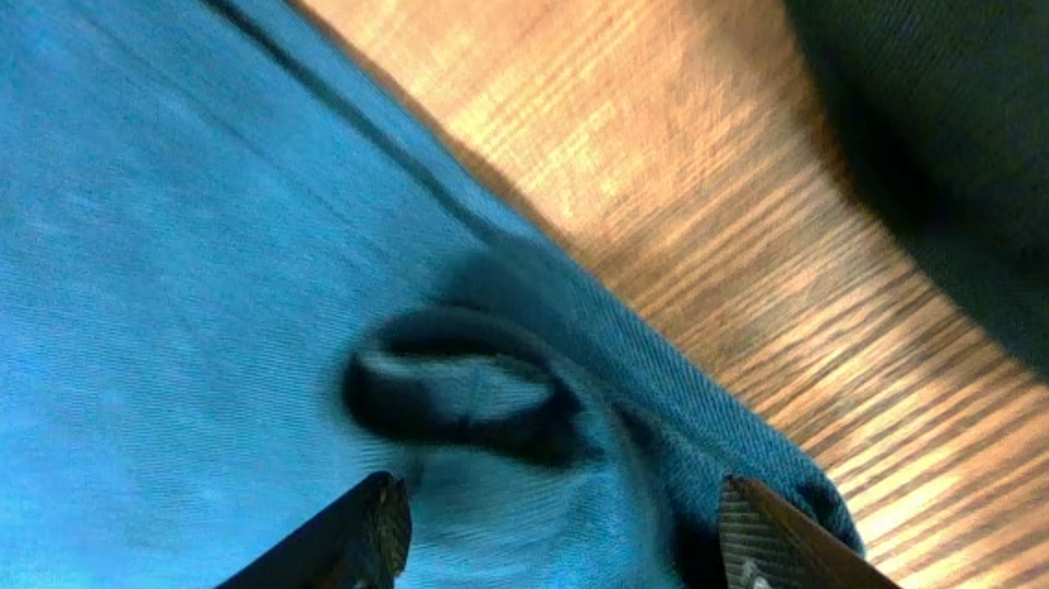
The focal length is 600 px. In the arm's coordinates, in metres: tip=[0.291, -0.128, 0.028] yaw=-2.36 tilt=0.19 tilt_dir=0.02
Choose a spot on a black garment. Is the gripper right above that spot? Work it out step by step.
Black garment: at (985, 52)
Where the gripper would land: (586, 394)
Error right in the image: about 0.056 m
Error up in the image: about 0.067 m
Image right, in the arm's axes = (cos(yaw), sin(yaw)) = (cos(-2.36), sin(-2.36)) = (-0.710, -0.704)
Image up, in the arm's axes = (-sin(yaw), cos(yaw)) = (0.704, -0.710)
Move = error right * image right + error up * image up = 0.056 * (-0.710, -0.704) + 0.067 * (0.704, -0.710) = (0.007, -0.087) m
Goal = tip + move = (0.291, -0.128) + (0.007, -0.087) = (0.298, -0.215) m
Distance to move = sqrt(0.007^2 + (-0.087)^2) = 0.087 m
Lined up (within 0.02 m)? 0.087 >= 0.02, so no
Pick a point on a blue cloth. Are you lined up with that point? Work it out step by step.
Blue cloth: at (242, 231)
Where the gripper would land: (586, 394)
Error right in the image: about -0.077 m
Error up in the image: about 0.033 m
Image right, in the arm's axes = (cos(yaw), sin(yaw)) = (cos(-2.36), sin(-2.36)) = (-0.710, -0.704)
Image up, in the arm's axes = (-sin(yaw), cos(yaw)) = (0.704, -0.710)
Move = error right * image right + error up * image up = -0.077 * (-0.710, -0.704) + 0.033 * (0.704, -0.710) = (0.078, 0.031) m
Goal = tip + move = (0.291, -0.128) + (0.078, 0.031) = (0.369, -0.097) m
Distance to move = sqrt(0.078^2 + 0.031^2) = 0.084 m
Lined up (within 0.02 m)? 0.084 >= 0.02, so no
